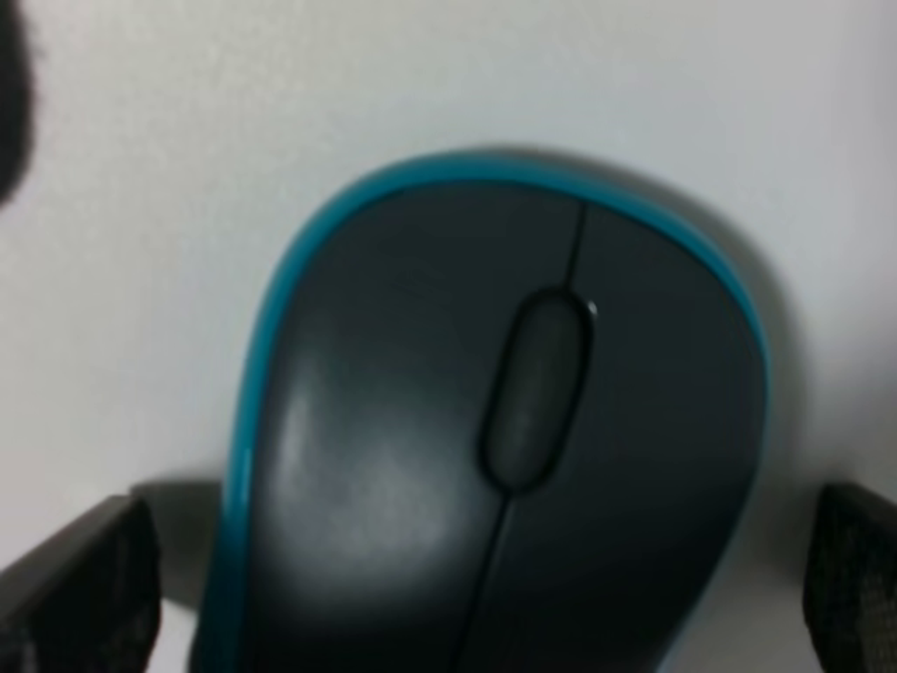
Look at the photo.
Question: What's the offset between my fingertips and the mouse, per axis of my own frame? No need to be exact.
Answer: 0 cm right, 3 cm up, 2 cm back

